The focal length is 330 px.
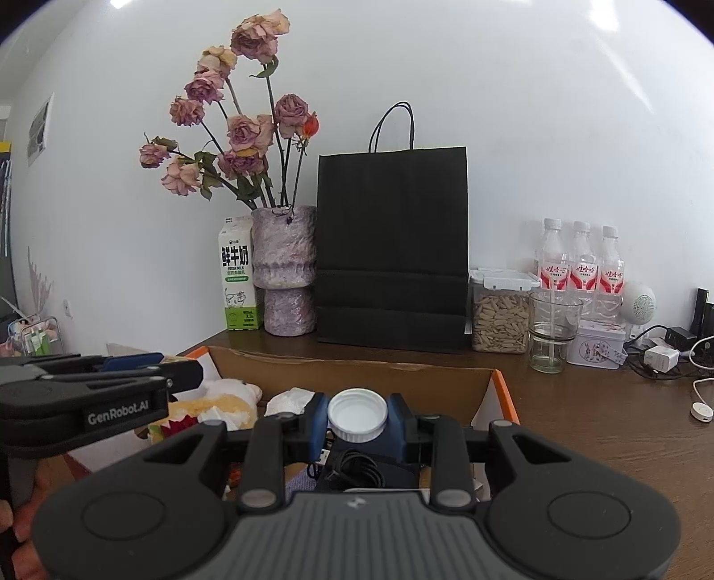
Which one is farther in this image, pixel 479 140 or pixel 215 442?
pixel 479 140

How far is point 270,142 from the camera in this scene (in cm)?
46.2

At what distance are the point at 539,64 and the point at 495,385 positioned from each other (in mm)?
610

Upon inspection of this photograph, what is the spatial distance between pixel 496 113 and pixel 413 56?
0.20 m

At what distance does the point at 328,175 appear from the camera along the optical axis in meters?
0.52

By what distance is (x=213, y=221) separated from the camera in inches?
28.24

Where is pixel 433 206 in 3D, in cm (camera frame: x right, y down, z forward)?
(11.4, -17.4, 47.0)

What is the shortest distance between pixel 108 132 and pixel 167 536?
1.29 metres

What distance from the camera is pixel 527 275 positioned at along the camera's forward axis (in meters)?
0.52

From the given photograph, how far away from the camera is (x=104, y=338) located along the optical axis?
3.334ft

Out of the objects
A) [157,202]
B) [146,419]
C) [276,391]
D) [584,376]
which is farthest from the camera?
[157,202]

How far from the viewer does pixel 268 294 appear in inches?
23.76

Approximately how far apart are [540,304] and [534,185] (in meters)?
0.24

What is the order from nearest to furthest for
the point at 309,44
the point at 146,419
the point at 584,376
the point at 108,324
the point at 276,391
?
1. the point at 146,419
2. the point at 276,391
3. the point at 584,376
4. the point at 309,44
5. the point at 108,324

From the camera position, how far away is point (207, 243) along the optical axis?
739 mm

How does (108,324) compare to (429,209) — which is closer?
(429,209)

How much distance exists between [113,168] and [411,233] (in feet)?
3.29

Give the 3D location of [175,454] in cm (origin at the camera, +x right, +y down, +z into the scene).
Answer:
(-4.7, 3.4, 7.2)

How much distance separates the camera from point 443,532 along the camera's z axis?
0.05 metres

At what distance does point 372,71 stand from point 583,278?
21.81 inches

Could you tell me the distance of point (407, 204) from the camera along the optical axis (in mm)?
487

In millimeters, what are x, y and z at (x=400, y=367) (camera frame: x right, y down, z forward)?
(40, 43, 312)
